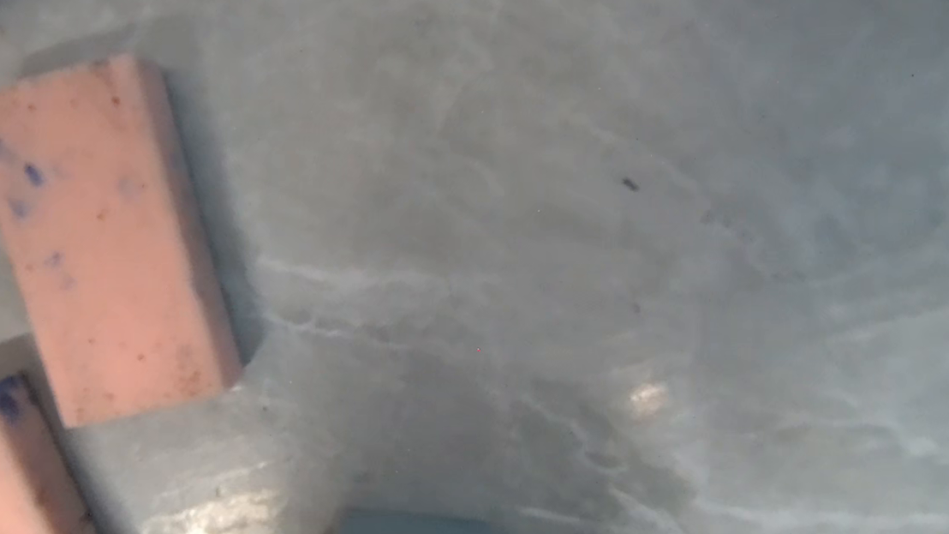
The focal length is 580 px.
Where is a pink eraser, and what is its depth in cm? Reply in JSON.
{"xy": [73, 142], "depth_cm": 7.5}
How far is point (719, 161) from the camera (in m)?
0.084
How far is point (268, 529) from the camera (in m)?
0.095
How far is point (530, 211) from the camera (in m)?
0.086
